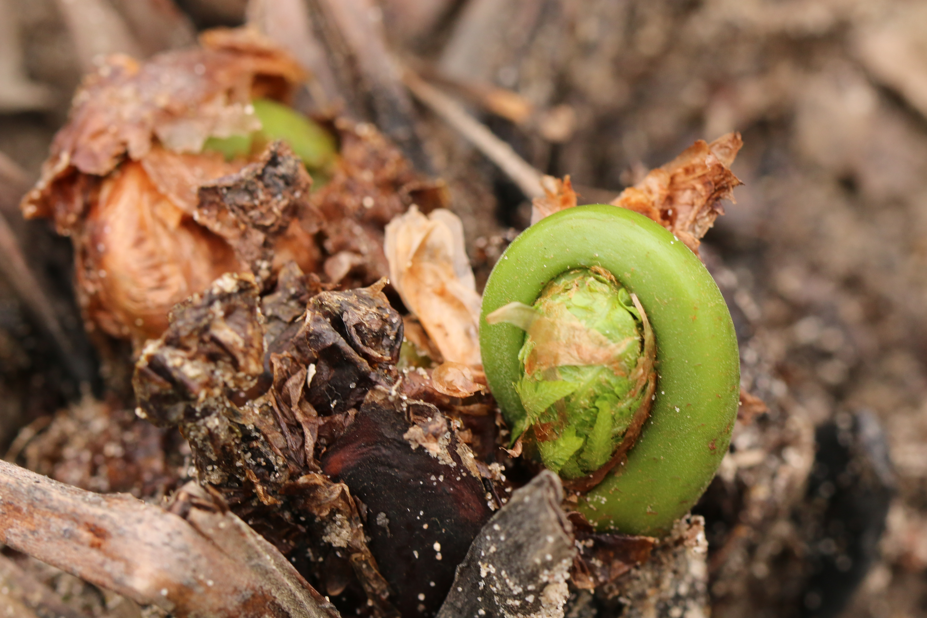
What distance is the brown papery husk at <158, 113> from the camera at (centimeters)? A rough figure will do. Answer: about 9 cm
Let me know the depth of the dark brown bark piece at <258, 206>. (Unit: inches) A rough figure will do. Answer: about 3 in
